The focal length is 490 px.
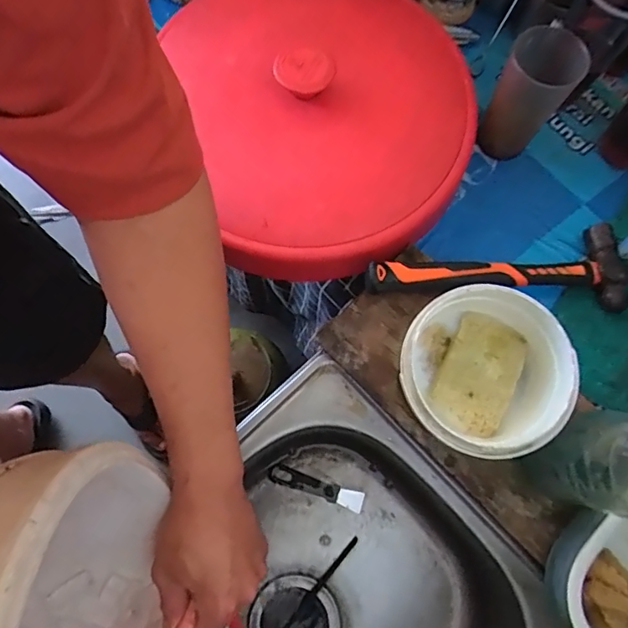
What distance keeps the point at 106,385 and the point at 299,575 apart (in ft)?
2.11

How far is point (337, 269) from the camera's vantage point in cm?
52.2

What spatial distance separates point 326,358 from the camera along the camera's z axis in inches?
21.13

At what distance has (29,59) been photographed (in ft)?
0.69

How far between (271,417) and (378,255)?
0.21 m

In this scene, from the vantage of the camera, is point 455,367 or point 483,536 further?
point 483,536

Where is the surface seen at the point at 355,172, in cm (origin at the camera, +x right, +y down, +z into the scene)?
(4.5, -15.4, 53.9)

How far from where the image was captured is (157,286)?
1.095ft

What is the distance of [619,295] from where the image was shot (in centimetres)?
52.3

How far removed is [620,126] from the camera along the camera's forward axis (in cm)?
60.1

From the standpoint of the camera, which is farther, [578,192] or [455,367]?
[578,192]

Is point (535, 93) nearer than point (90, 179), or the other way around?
point (90, 179)

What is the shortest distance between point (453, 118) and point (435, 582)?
0.54m

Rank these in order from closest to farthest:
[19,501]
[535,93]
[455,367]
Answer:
1. [19,501]
2. [455,367]
3. [535,93]

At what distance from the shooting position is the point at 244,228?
0.52m

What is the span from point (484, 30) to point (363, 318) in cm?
40.5

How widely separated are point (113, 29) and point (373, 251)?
1.070ft

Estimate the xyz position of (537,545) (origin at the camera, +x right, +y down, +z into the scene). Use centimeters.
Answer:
(20.9, 21.7, 46.4)

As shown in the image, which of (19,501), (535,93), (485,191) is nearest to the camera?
(19,501)

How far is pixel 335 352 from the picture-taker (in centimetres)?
52.0

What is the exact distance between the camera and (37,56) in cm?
21.1

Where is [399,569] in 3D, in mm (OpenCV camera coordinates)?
(106, 315, 609)

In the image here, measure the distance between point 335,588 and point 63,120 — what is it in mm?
582
